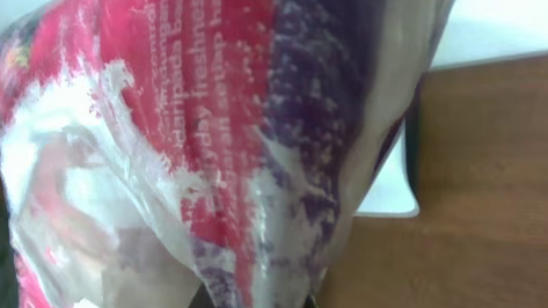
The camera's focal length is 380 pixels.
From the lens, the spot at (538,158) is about 272 millimetres away.
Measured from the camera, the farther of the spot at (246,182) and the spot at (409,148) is the spot at (409,148).
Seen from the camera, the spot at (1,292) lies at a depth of 443 millimetres.
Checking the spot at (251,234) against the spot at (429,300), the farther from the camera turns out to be the spot at (429,300).
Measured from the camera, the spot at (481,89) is 315 millimetres away.
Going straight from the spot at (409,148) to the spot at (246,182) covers 271 millimetres.
